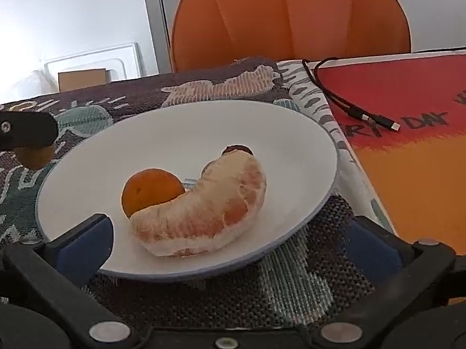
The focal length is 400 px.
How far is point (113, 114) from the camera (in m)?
0.440
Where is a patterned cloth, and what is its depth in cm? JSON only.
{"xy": [226, 299], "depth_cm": 19.7}
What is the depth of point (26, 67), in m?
1.712
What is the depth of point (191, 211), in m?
0.222
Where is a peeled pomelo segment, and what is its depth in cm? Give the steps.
Pixel: (211, 209)
Edge pixels: (148, 250), (264, 173)
Span in the image = √((264 - 148)² + (250 - 173)²) = 139 px
True span ≈ 8.1 cm
Distance from the camera = focal length · true span / span in the image = 400 · 8.1 / 139 = 23.3 cm
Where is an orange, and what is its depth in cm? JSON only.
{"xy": [152, 190], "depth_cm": 23.9}
